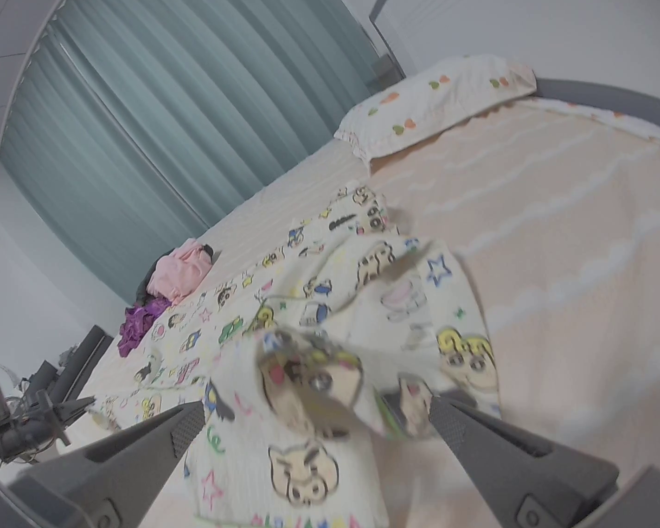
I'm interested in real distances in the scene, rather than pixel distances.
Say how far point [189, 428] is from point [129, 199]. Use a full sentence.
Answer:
From point [189, 428] to point [129, 199] it is 225.6 centimetres.
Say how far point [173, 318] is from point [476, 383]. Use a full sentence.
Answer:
From point [173, 318] to point [476, 383] it is 55.3 centimetres.
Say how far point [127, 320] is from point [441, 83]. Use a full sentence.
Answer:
From point [127, 320] to point [441, 83] it is 106.4 centimetres.
